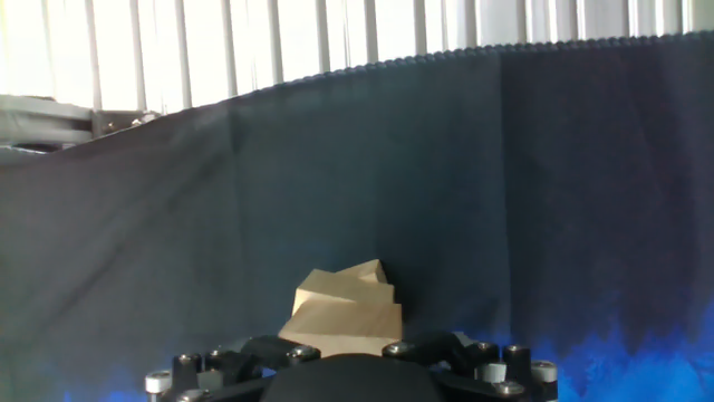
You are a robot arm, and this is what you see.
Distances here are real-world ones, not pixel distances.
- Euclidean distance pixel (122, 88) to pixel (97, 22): 5.8 centimeters
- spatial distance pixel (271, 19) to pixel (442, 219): 21.4 centimeters
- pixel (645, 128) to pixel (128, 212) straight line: 42.5 centimeters
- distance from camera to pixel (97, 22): 42.5 centimeters
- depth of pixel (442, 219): 40.9 centimeters
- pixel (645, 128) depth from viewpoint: 39.0 centimeters
